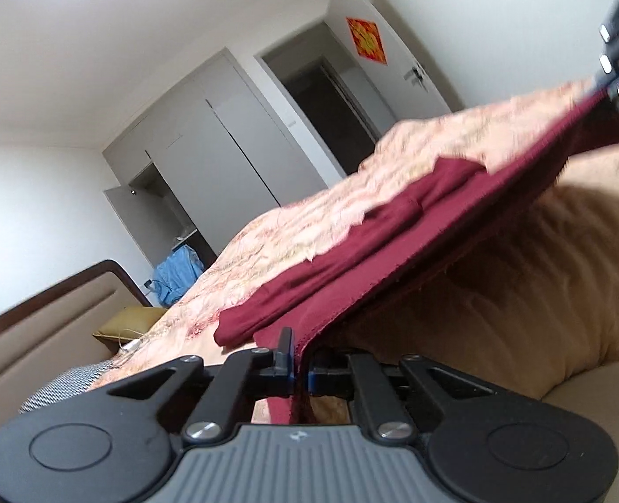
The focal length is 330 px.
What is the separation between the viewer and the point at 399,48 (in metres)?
2.159

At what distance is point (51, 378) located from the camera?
1.125 metres

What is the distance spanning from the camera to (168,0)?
1933 millimetres

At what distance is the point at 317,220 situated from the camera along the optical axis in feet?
3.465

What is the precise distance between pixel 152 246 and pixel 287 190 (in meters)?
1.501

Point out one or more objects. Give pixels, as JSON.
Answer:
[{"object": "bed", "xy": [384, 198]}]

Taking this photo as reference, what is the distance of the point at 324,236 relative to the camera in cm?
77.8

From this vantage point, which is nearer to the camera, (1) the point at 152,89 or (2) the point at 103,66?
(2) the point at 103,66

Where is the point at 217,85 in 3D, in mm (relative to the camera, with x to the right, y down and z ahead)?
(-924, -1686, 2918)

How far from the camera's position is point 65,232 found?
2048mm

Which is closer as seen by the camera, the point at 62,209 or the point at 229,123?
the point at 62,209

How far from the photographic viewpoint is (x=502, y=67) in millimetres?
1719

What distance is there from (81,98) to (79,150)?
60.4cm

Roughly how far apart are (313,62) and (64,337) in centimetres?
425.1

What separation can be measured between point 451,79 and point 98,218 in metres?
3.375

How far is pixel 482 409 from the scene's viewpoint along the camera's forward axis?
0.062 m

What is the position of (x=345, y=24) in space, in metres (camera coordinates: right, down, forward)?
(0.356, -2.125, 2.505)

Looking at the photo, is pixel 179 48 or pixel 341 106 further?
pixel 341 106
